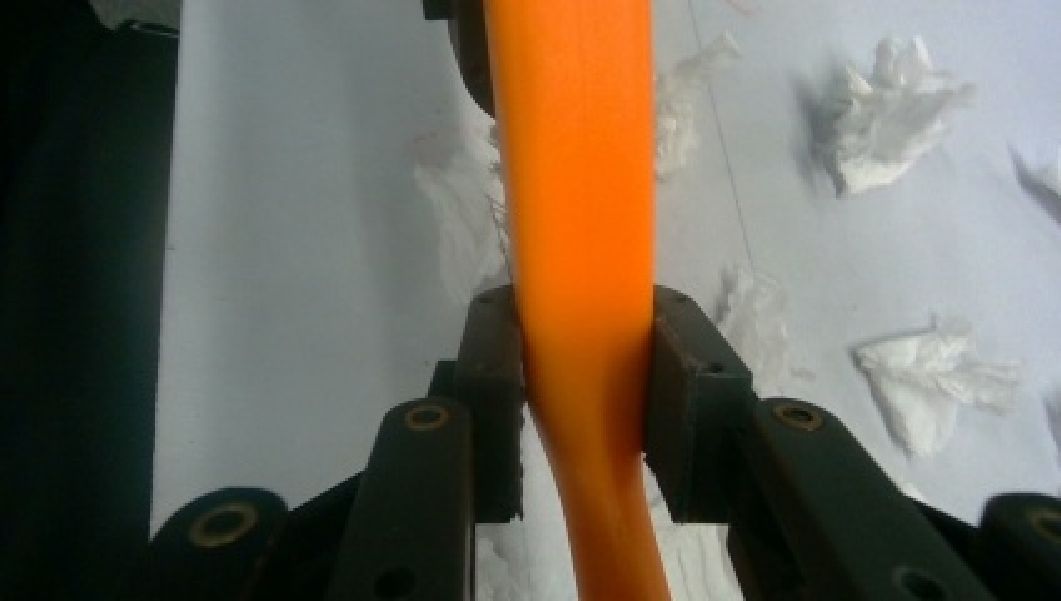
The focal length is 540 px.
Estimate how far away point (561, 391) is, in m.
0.092
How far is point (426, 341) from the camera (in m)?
0.177
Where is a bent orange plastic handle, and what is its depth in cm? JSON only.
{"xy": [569, 43], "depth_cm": 7.7}
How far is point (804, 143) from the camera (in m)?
0.210
